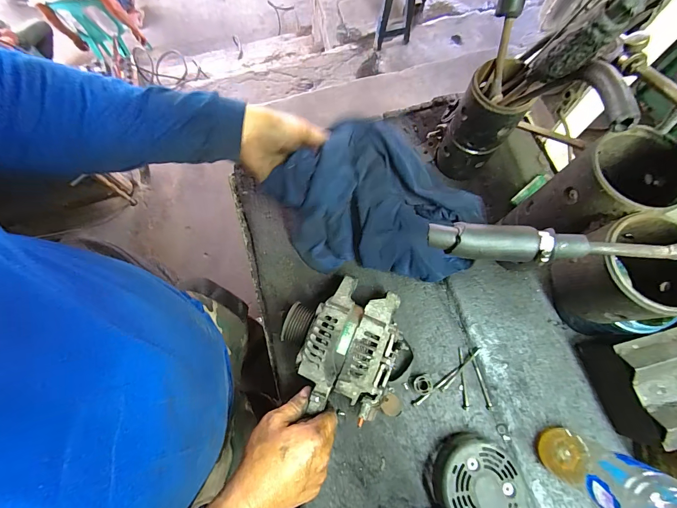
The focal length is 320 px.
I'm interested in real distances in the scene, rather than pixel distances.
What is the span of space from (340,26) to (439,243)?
228.4 cm

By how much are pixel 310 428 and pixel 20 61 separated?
0.452 metres

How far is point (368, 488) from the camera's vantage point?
0.430m

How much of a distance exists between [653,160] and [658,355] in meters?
0.227

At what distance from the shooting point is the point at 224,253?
55.22 inches

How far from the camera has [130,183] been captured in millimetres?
1436

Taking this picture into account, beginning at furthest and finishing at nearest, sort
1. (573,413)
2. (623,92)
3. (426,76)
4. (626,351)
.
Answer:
(426,76) > (573,413) > (626,351) > (623,92)

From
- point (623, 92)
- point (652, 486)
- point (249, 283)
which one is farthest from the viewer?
point (249, 283)

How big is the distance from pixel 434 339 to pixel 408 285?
0.293 feet

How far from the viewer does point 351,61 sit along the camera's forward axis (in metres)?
2.007

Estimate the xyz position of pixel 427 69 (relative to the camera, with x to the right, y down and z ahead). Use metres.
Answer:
(0.463, -0.965, 1.694)

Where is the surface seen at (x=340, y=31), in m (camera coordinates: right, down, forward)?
(0.014, -1.426, 2.073)

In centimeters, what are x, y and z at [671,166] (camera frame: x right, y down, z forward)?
(32.6, -8.5, 31.7)

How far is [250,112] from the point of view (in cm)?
38.1

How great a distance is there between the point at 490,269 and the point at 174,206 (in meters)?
1.403

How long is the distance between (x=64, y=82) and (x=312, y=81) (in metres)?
1.952

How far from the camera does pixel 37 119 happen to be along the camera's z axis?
0.288m

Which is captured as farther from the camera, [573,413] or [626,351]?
[573,413]

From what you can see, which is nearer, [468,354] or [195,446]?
[195,446]

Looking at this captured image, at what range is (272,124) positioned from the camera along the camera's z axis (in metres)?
0.386

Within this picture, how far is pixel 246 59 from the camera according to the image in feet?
7.893

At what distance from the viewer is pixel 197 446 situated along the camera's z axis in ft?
0.923

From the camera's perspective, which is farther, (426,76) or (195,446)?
(426,76)
